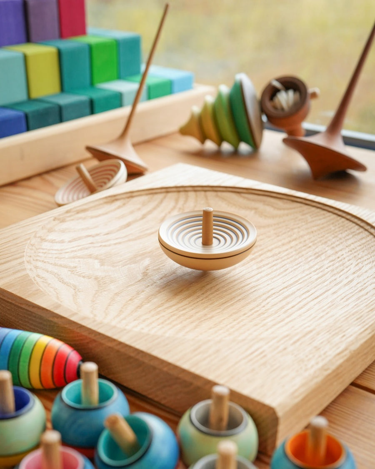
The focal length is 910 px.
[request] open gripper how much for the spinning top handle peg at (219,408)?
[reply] 0.009 m
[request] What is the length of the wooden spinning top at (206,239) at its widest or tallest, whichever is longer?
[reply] 0.057 m
